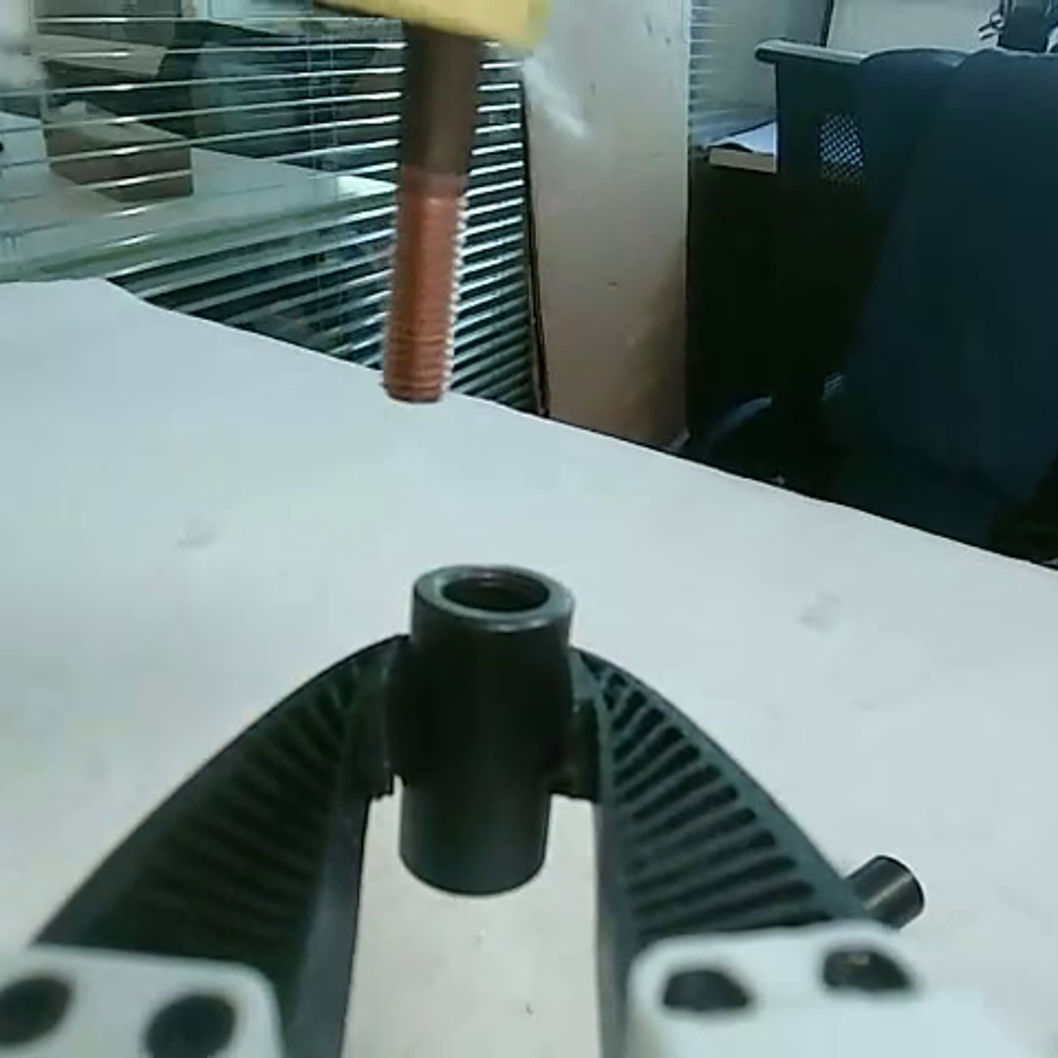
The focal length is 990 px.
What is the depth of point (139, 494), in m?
0.512
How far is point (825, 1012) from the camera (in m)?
0.075
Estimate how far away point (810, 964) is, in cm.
8.0
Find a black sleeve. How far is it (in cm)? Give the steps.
Position in the image: (481, 717)
Opposite edges: (477, 893), (485, 565)
Size in the image = √((485 − 477)² + (893 − 565)²) = 328 px
Physical size ≈ 4.4 cm
Depth = focal length × physical size / size in the image = 990 × 4.4 / 328 = 13.3 cm
